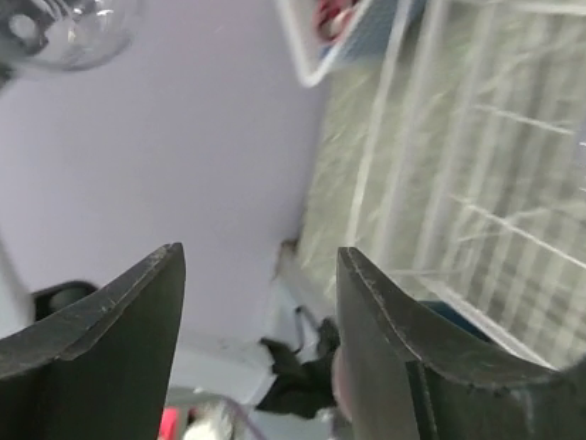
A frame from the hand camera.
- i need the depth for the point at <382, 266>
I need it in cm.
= 70
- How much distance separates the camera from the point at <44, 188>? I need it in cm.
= 79
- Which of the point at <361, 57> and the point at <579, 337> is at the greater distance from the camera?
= point at <361, 57>
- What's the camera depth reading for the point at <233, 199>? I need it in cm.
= 91
